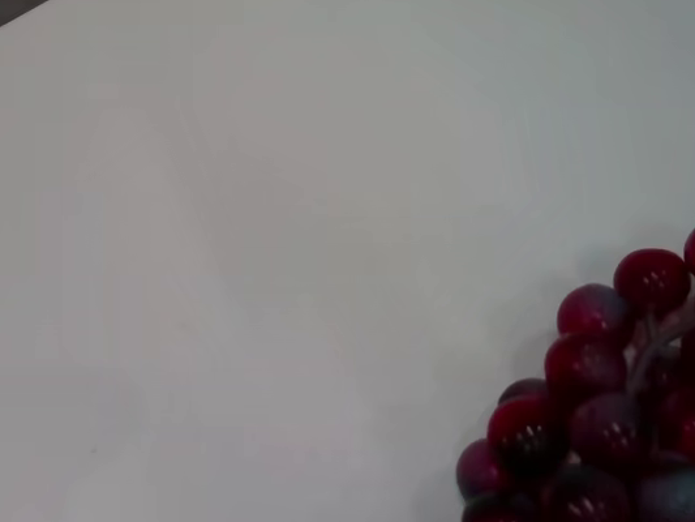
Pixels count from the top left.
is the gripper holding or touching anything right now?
no gripper is visible in the photo, so nothing can be seen being held or touched.
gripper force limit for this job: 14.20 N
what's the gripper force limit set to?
the gripper force limit is set to 14.20 N.
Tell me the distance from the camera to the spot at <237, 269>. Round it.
Roughly 25cm from the viewpoint.
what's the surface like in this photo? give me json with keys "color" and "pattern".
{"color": "pale grey or white", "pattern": "plain"}
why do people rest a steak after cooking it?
resting lets the juices settle so less runs out when you cut it.
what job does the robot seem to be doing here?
it's not clear from one photo, but it may be moving in to pick something up or just looking over the surface.
